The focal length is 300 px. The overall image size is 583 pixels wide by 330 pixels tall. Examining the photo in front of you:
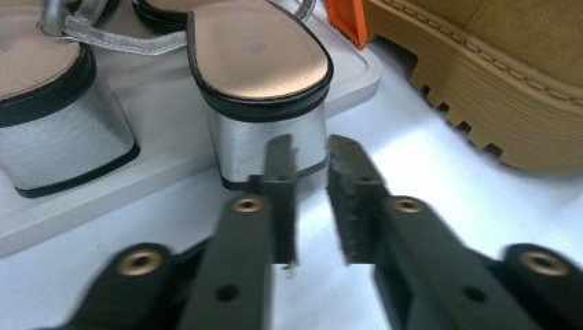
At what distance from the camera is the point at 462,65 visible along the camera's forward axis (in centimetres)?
16.0

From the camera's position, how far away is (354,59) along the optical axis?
0.645 feet

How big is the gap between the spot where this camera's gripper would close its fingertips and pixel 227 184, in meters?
0.043

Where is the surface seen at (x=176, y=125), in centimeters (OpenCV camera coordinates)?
(-6.1, -2.1, 15.8)

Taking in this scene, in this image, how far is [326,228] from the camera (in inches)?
5.53

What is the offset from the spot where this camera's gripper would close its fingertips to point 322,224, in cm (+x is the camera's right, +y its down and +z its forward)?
(0.5, 2.6, 3.0)

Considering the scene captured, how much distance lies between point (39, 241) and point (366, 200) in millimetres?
138

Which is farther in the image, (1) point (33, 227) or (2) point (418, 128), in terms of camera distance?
(2) point (418, 128)

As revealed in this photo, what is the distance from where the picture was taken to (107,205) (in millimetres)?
135

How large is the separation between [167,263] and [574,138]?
17.7 cm

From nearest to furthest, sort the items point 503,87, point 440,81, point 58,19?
point 58,19
point 503,87
point 440,81

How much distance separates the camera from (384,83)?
0.200 metres

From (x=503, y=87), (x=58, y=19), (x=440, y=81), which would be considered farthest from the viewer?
(x=440, y=81)

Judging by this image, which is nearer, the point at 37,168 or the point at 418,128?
the point at 37,168

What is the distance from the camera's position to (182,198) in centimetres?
14.4

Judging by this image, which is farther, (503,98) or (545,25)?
(503,98)

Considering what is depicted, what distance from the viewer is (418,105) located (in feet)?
0.626

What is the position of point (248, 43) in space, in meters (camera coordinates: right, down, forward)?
(-0.018, -0.050, 0.122)

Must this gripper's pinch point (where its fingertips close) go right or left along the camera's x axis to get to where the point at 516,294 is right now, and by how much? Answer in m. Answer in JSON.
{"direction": "right", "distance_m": 0.033}

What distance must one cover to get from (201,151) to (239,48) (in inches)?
2.15

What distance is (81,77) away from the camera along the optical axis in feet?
0.359

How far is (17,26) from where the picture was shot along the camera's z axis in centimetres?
11.9

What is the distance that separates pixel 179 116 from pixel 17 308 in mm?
104

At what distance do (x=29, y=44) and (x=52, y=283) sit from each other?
0.094m

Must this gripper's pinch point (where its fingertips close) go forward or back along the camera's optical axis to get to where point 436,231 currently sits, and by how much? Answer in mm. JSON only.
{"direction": "back", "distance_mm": 46}

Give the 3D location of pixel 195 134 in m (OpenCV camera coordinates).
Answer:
(-0.050, -0.016, 0.155)

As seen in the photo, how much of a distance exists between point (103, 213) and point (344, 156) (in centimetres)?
11.3
